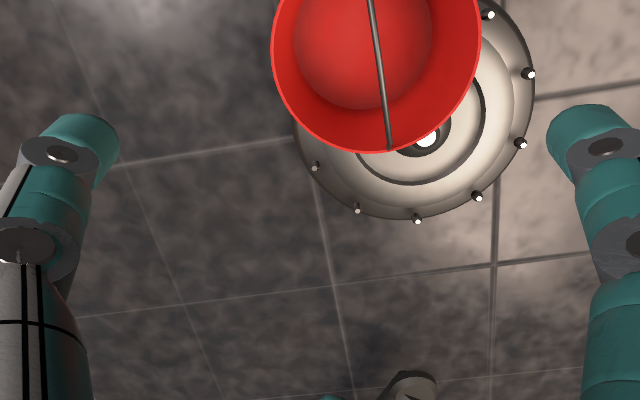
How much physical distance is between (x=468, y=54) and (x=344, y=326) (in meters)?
0.579

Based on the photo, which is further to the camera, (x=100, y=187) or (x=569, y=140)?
(x=100, y=187)

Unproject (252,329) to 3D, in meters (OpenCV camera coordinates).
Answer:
(-0.138, 0.266, 0.802)

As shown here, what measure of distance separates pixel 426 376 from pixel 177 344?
50.7 cm

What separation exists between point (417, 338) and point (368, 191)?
0.387 metres

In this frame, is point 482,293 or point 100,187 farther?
point 482,293

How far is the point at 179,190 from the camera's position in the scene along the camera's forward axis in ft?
2.168

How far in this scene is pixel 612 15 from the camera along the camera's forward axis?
0.531m

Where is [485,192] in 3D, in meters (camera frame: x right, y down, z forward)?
(0.276, -0.013, 0.654)

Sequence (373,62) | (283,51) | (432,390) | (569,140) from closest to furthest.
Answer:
(569,140), (283,51), (373,62), (432,390)

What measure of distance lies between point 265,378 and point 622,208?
0.905 m

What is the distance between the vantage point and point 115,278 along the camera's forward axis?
748 millimetres

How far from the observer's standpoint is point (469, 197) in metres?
0.629

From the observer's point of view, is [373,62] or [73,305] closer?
[373,62]

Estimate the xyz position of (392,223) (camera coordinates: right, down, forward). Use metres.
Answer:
(0.127, 0.041, 0.684)

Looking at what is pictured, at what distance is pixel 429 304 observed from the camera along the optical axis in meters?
0.765

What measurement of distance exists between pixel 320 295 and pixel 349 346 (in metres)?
0.149

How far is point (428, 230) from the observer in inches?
27.12

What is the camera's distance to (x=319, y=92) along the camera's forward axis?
1.722 feet

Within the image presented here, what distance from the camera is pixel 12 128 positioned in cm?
61.6

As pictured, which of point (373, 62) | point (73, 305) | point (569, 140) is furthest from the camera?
point (73, 305)

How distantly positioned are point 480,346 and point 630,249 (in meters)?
0.854

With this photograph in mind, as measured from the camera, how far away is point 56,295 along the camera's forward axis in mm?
64
